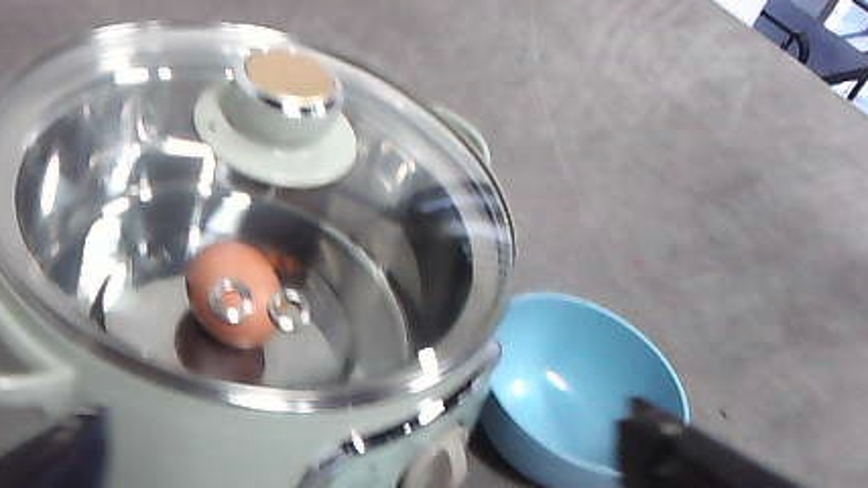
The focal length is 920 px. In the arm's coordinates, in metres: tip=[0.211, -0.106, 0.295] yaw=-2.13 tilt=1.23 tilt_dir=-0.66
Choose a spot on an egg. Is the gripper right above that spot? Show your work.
Egg: at (232, 283)
Spot straight below the gripper: below the image
Gap right in the image ≈ -0.012 m
Gap up in the image ≈ 0.226 m
Image right, in the arm's axes = (cos(yaw), sin(yaw)) = (cos(-2.13), sin(-2.13)) = (-0.531, -0.848)
Image up, in the arm's axes = (-sin(yaw), cos(yaw)) = (0.848, -0.531)
Move = gap right × image right + gap up × image up = -0.012 × (-0.531, -0.848) + 0.226 × (0.848, -0.531) = (0.198, -0.110) m
Goal = tip + move = (0.211, -0.106) + (0.198, -0.110) = (0.409, -0.216) m
Distance to move = √(0.198² + (-0.110)²) = 0.227 m
Lined up (within 0.02 m)? 0.227 ≥ 0.02, so no
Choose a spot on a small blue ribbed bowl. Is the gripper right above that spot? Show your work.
Small blue ribbed bowl: at (576, 364)
Spot straight below the gripper: below the image
Gap right in the image ≈ 0.193 m
Gap up in the image ≈ 0.276 m
Image right, in the arm's axes = (cos(yaw), sin(yaw)) = (cos(-2.13), sin(-2.13)) = (-0.531, -0.848)
Image up, in the arm's axes = (-sin(yaw), cos(yaw)) = (0.848, -0.531)
Move = gap right × image right + gap up × image up = 0.193 × (-0.531, -0.848) + 0.276 × (0.848, -0.531) = (0.132, -0.310) m
Goal = tip + move = (0.211, -0.106) + (0.132, -0.310) = (0.343, -0.416) m
Distance to move = √(0.132² + (-0.310)²) = 0.337 m
Lined up (within 0.02 m)? 0.337 ≥ 0.02, so no
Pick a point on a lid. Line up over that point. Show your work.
Lid: at (155, 143)
Spot straight below the gripper: below the image
Gap right in the image ≈ -0.061 m
Gap up in the image ≈ 0.298 m
Image right, in the arm's axes = (cos(yaw), sin(yaw)) = (cos(-2.13), sin(-2.13)) = (-0.531, -0.848)
Image up, in the arm's axes = (-sin(yaw), cos(yaw)) = (0.848, -0.531)
Move = gap right × image right + gap up × image up = -0.061 × (-0.531, -0.848) + 0.298 × (0.848, -0.531) = (0.285, -0.107) m
Goal = tip + move = (0.211, -0.106) + (0.285, -0.107) = (0.496, -0.213) m
Distance to move = √(0.285² + (-0.107)²) = 0.304 m
Lined up before the move (within 0.02 m)? 0.304 ≥ 0.02, so no
